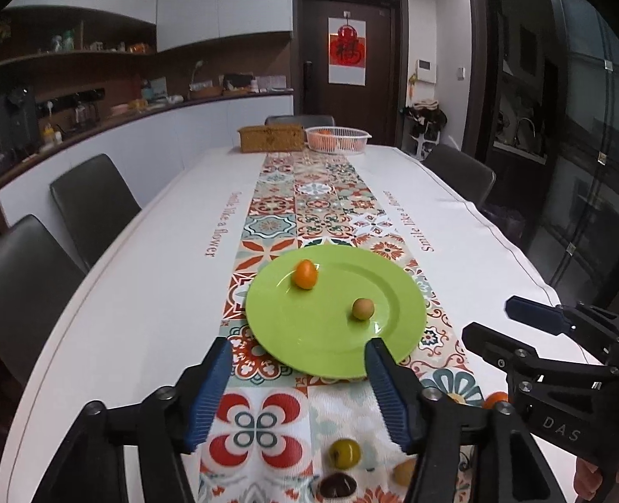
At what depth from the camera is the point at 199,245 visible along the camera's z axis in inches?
17.32

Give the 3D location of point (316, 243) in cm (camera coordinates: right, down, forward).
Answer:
(1.2, -1.3, 44.4)

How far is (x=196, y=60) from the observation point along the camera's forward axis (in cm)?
160.7

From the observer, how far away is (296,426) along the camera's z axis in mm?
199

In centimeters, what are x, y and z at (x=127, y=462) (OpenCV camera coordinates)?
(-17.1, 19.3, 14.2)

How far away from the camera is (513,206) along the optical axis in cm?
188.9

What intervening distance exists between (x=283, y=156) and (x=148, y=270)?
687 millimetres

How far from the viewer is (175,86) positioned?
1709 mm

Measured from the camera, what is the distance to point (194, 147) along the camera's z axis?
5.903 ft

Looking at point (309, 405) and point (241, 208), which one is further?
point (241, 208)

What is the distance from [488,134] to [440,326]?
1.930 m

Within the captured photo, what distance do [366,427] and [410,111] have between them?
7.551 ft

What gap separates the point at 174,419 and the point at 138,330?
28.6cm

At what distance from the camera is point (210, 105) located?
164.6 centimetres

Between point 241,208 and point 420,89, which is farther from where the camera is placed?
point 420,89

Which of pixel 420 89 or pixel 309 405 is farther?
pixel 420 89

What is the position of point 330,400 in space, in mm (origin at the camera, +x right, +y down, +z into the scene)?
(21, 140, 223)

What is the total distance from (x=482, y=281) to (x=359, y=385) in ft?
0.945

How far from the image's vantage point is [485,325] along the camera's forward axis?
0.296 metres

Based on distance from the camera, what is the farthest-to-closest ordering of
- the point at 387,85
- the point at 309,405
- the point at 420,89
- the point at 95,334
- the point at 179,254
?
the point at 387,85
the point at 420,89
the point at 179,254
the point at 95,334
the point at 309,405

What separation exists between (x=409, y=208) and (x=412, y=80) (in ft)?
6.576

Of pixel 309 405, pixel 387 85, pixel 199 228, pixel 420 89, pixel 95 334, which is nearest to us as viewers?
pixel 309 405

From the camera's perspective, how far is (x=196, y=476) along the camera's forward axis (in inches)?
5.86
